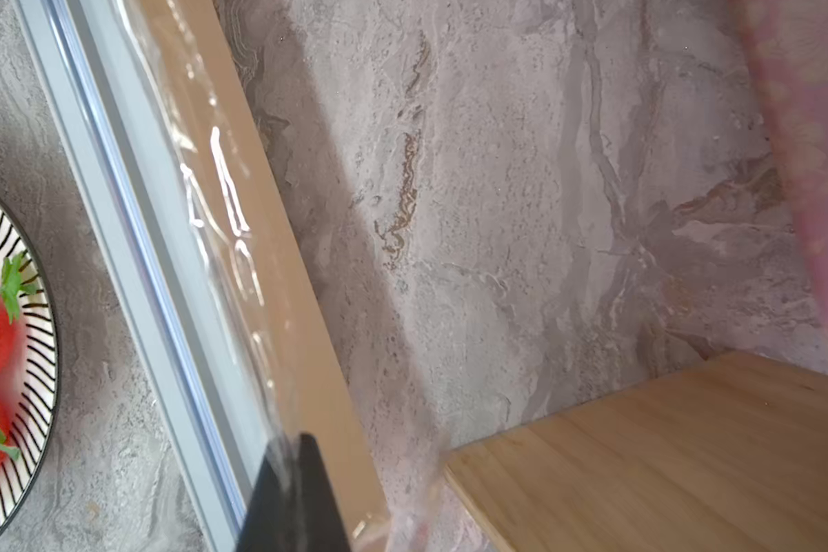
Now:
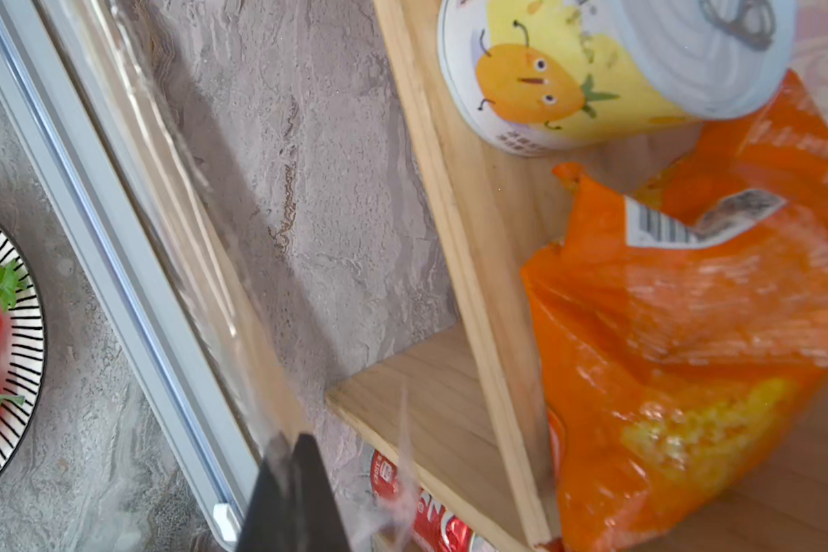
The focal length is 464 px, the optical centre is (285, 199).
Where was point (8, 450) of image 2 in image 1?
[9, 504]
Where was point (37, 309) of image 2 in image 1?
[49, 319]
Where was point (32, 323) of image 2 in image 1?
[44, 337]
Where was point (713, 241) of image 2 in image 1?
out of view
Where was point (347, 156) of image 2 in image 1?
[498, 124]
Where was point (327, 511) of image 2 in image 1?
on the gripper
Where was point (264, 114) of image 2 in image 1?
[379, 59]
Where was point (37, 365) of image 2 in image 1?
[48, 397]
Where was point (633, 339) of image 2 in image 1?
out of view
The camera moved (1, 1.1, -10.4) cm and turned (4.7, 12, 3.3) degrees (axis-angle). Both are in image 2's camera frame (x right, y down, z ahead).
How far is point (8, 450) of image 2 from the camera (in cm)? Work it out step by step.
Same point in image 1: (9, 504)
Lens distortion: small, but non-square pixels can throw off triangulation
Depth by eye ≈ 26.3 cm
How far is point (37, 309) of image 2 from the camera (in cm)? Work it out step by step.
Same point in image 1: (49, 319)
Lens distortion: small
With the camera's turn undone = (49, 319) rotated by (-4.7, -12, -3.3) degrees = (-90, 401)
Parallax in x = -90 - 37 = -127 px
Pixels from centre = -90 - 285 = -375 px
Depth = (focal length × move right - pixels from centre × move ahead) / parallax = (464 × 1 - (-375) × (-10.4)) / (-127) = (464 - 3900) / (-127) = -3436 / (-127) = 27.1 cm
